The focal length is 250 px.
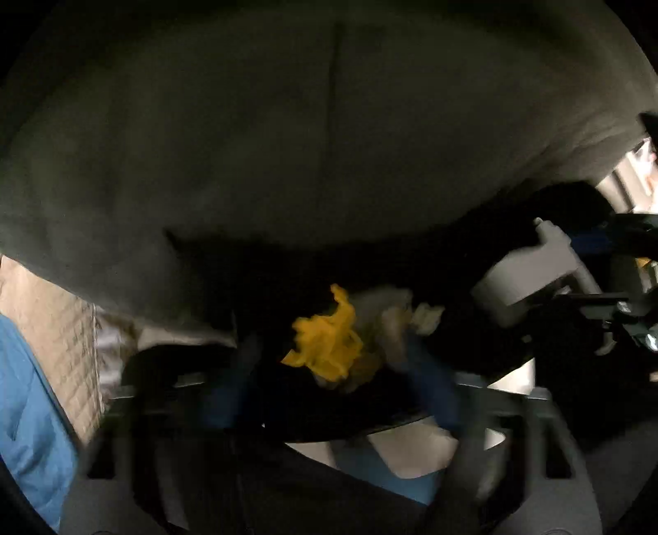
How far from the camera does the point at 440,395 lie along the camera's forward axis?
72 mm

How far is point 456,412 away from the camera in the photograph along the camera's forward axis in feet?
0.21
